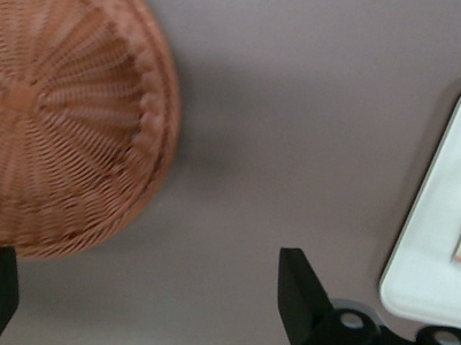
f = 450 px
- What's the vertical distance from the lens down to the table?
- Around 16 in
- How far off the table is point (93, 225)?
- Around 2 in
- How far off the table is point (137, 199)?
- Around 2 in
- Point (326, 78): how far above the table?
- Around 0 in
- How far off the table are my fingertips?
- Around 11 in
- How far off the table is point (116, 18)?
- Around 1 in
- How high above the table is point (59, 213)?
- Around 1 in
